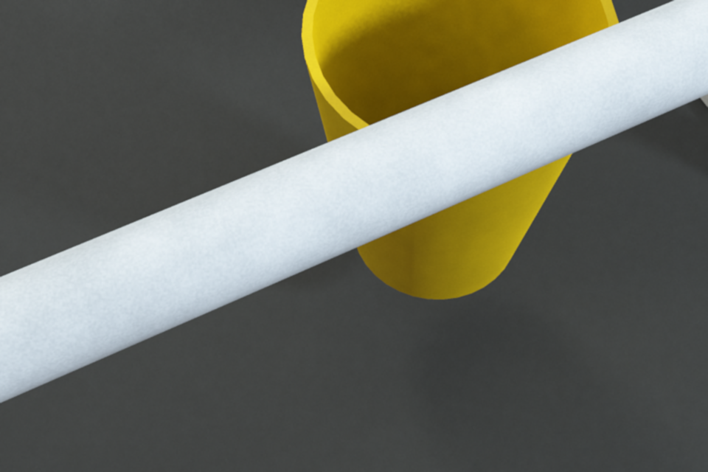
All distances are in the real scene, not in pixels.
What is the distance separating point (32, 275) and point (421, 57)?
179 millimetres

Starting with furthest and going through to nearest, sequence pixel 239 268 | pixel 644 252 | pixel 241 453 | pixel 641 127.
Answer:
pixel 641 127, pixel 644 252, pixel 241 453, pixel 239 268

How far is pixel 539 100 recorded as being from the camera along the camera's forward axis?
241 millimetres

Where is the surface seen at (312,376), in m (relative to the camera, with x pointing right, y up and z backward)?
(-0.017, -0.056, -0.408)

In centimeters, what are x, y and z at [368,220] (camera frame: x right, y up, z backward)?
(0.3, 0.4, -23.4)

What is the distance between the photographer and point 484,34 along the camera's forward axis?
1.129ft

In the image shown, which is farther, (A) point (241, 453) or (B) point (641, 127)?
(B) point (641, 127)

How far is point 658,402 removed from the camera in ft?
1.32

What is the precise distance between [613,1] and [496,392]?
0.701ft

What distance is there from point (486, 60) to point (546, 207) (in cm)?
11.0

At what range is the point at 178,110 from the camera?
0.47m

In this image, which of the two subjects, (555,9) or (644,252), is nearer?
(555,9)

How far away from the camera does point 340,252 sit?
0.24 meters

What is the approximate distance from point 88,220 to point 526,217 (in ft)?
0.68

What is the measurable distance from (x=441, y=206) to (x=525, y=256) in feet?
0.65

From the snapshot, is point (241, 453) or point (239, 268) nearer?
point (239, 268)

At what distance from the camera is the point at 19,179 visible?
0.45 m

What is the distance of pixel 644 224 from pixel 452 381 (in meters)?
0.11

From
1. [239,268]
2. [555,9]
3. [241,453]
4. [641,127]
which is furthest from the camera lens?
[641,127]

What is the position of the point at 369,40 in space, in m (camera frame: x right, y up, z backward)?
(0.005, 0.065, -0.337)

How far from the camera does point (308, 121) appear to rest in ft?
1.53

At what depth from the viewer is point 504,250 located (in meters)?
0.34

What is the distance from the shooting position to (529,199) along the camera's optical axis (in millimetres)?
307
